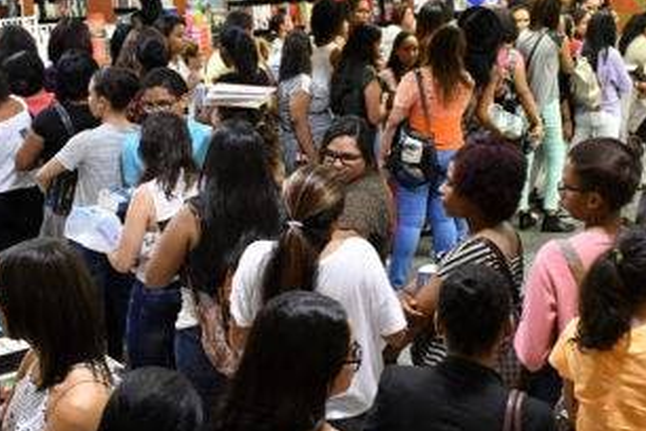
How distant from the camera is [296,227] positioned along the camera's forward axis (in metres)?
2.85

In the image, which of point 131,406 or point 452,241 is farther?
point 452,241

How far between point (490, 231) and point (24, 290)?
1.28 metres

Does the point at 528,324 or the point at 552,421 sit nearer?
the point at 552,421

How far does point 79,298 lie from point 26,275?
0.12 m

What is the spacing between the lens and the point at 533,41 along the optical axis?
6485mm

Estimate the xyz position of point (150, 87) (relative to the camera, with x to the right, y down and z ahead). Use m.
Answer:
(-0.67, -0.50, 4.29)

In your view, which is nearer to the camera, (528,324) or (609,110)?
(528,324)

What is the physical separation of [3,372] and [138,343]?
473 mm

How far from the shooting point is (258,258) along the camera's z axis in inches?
116

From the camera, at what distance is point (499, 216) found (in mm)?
3011

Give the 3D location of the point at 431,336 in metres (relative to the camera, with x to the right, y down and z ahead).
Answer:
(0.35, 0.39, 3.37)

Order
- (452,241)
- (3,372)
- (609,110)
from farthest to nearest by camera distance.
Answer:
1. (609,110)
2. (452,241)
3. (3,372)

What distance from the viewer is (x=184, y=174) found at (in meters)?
3.69

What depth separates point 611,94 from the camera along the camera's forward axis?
23.1 feet

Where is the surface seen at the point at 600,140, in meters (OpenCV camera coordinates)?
(0.78, -0.21, 2.99)

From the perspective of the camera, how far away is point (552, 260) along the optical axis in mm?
2748

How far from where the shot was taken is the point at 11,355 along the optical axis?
11.8ft

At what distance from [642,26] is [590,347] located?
18.5ft

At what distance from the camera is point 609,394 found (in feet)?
7.89

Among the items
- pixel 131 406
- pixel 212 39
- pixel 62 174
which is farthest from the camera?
pixel 212 39

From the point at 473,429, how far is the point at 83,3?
1147cm

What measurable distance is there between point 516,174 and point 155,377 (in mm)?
1463
